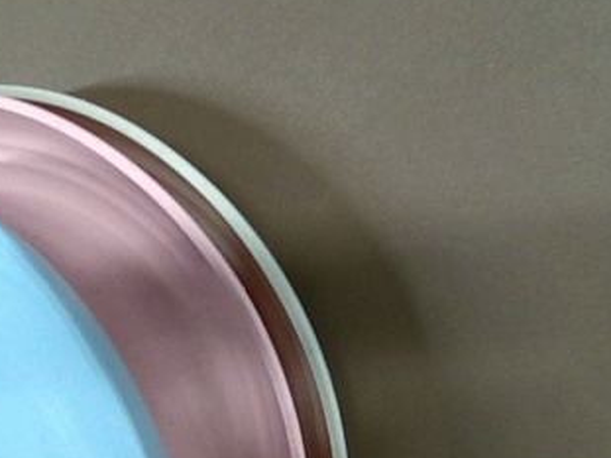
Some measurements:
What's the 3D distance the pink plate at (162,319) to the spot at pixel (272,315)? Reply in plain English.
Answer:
About 3 centimeters.
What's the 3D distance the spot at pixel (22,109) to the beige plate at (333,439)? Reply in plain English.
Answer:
About 11 centimeters.
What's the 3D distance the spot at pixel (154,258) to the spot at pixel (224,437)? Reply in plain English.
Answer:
About 5 centimeters.
